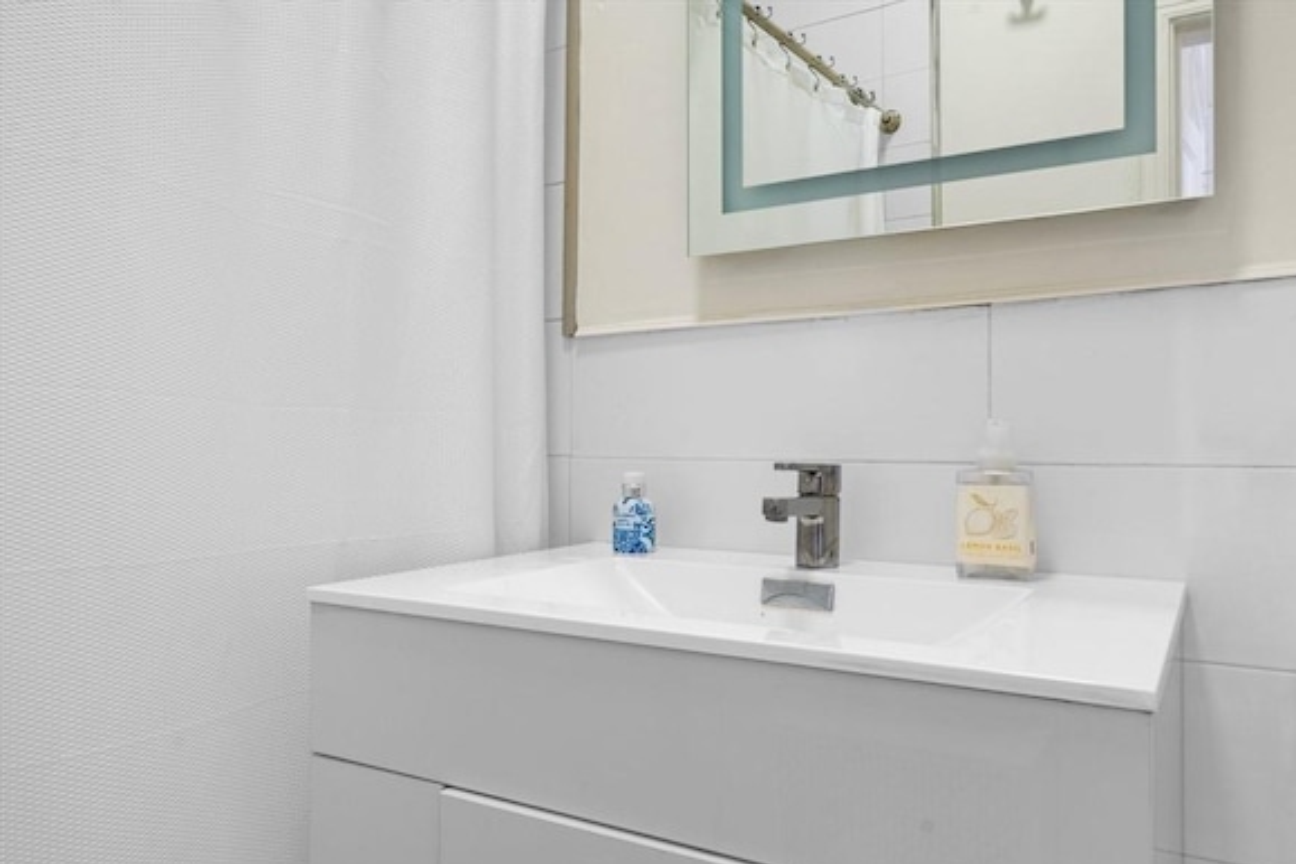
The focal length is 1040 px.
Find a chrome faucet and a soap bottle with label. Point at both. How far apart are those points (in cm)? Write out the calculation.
Chrome faucet: pixel (811, 513), depth: about 118.3 cm
Soap bottle with label: pixel (994, 513), depth: about 110.3 cm
Offset across the image: about 18.8 cm
Depth offset = 118.3 - 110.3 = 8.0 cm
Total distance = sqrt(offset across the image^2 + depth offset^2) = sqrt(18.8^2 + 8.0^2) = 20.4 cm
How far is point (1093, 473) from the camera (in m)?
1.133
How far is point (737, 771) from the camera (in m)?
0.842
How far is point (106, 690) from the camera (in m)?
0.982
